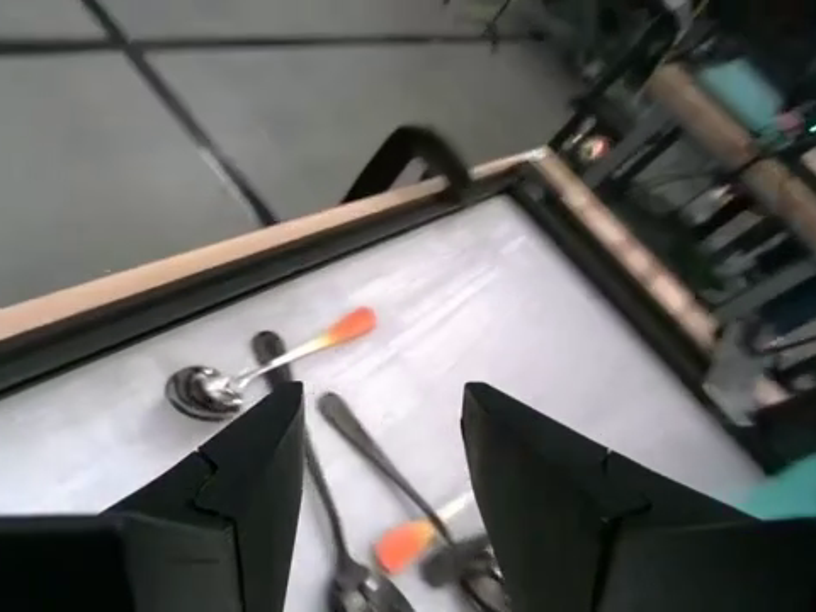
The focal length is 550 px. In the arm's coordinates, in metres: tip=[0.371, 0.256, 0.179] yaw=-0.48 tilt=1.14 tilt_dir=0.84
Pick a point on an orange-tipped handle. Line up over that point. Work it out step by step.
Orange-tipped handle: pixel (356, 323)
Where the gripper would land: (159, 608)
Gap right in the image: about 0.093 m
Gap up in the image: about 0.181 m
Image right, in the arm's axes = (cos(yaw), sin(yaw)) = (cos(-0.48), sin(-0.48)) = (0.887, -0.462)
Image up, in the arm's axes = (-sin(yaw), cos(yaw)) = (0.462, 0.887)
Move = gap right * image right + gap up * image up = 0.093 * (0.887, -0.462) + 0.181 * (0.462, 0.887) = (0.166, 0.118) m
Target = tip + move = (0.371, 0.256) + (0.166, 0.118) = (0.537, 0.374) m
Distance to move = sqrt(0.166^2 + 0.118^2) = 0.204 m
Lined up to begin with (within 0.02 m)? 0.204 >= 0.02, so no
